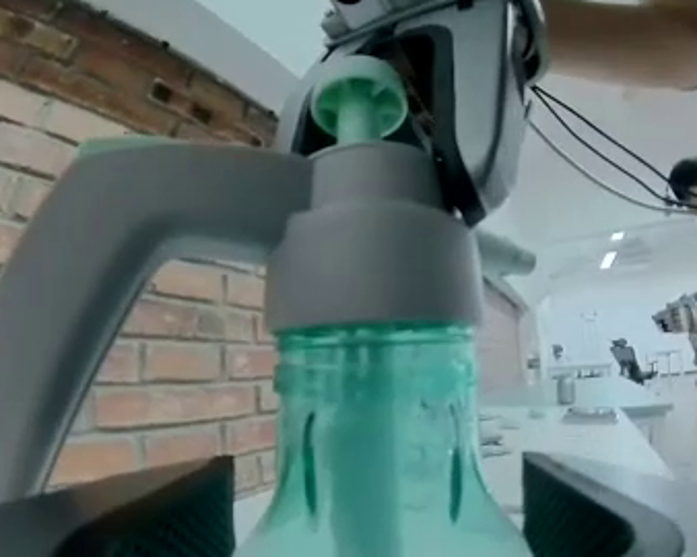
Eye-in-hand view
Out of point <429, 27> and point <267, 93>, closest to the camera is point <429, 27>.
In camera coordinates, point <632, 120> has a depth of 76.3 inches.
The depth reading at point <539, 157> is 103.4 inches.
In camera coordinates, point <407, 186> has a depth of 3.2 inches.
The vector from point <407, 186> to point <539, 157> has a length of 131.3 inches.
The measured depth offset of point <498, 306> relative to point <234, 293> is 59.3 inches.
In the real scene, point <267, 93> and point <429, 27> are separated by 20.1 inches, point to point.
